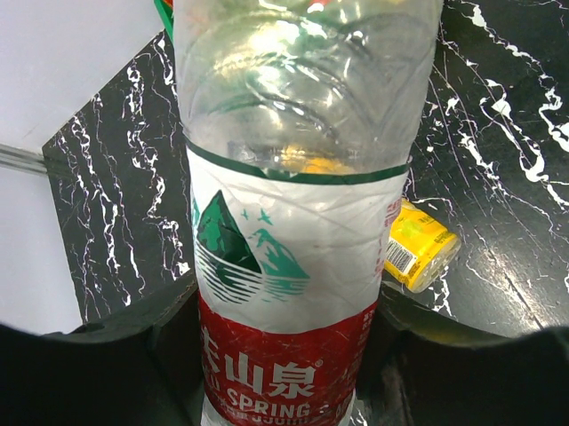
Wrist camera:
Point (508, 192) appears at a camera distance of 345 millimeters.
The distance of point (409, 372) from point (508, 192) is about 345 millimeters.
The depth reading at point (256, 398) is 89 millimeters.
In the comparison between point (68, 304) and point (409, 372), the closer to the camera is point (409, 372).
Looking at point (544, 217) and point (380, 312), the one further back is point (544, 217).
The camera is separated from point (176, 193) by 534 millimeters.
